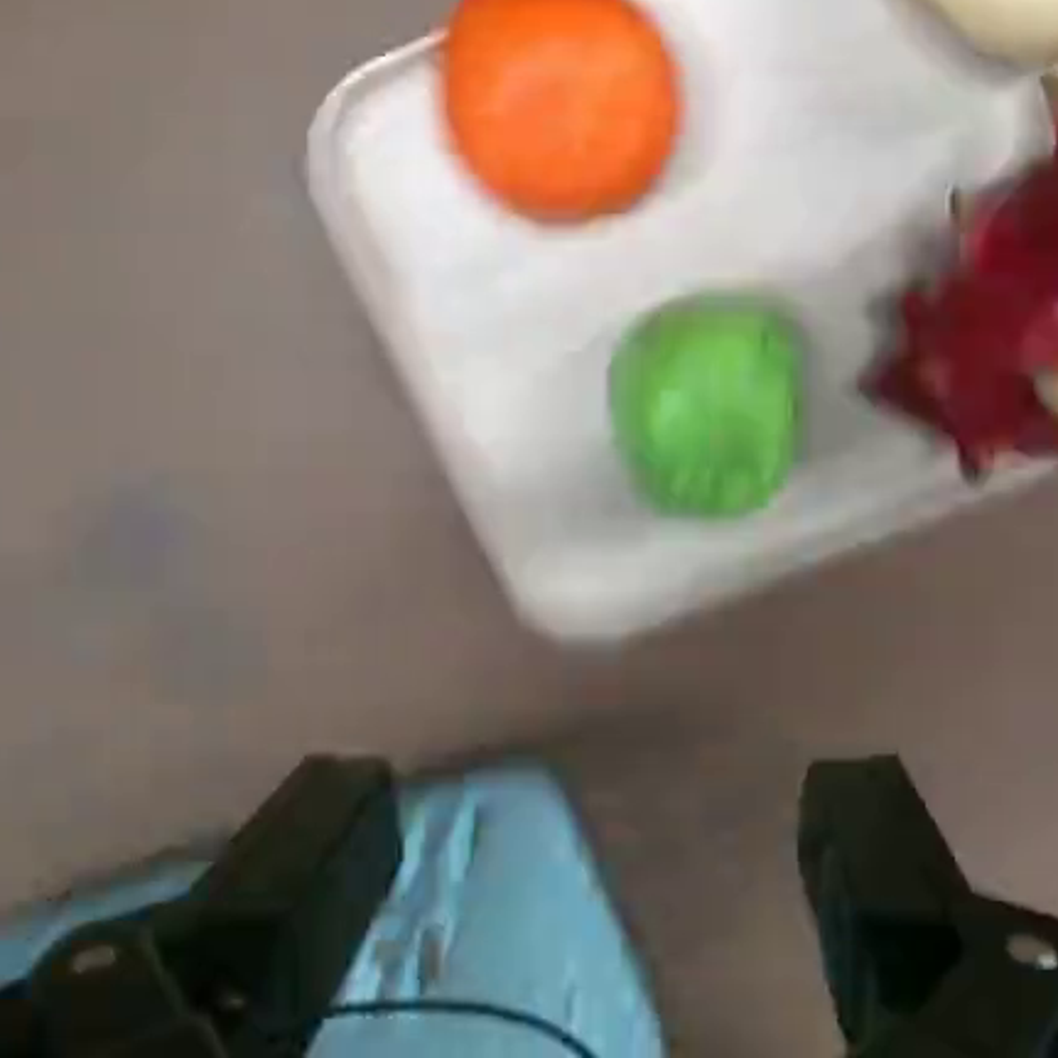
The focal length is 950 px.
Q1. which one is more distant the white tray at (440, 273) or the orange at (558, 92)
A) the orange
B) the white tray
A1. B

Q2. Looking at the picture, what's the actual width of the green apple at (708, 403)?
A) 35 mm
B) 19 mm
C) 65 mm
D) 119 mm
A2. C

